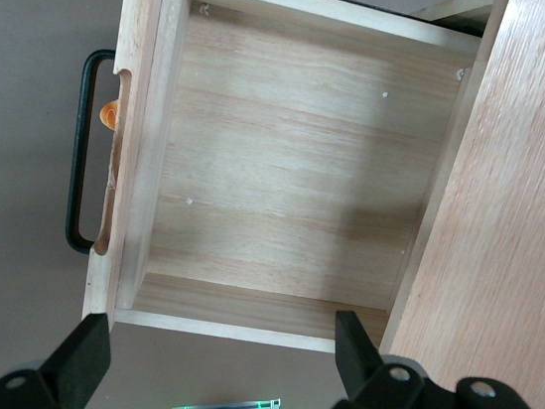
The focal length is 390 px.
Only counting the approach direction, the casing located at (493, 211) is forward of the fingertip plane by 4 inches.
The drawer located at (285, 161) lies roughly 9 inches from the fingertips.
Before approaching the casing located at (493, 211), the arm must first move 7 inches to the right and 0 inches up.
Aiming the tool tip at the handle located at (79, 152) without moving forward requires 5 inches to the left and 2 inches up.
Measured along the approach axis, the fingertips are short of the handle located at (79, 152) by 6 inches.
